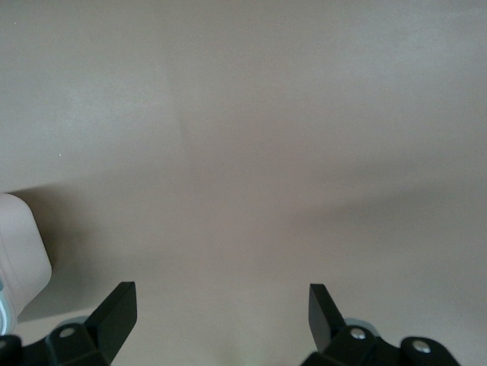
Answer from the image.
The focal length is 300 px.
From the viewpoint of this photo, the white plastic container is 19.0 inches away.
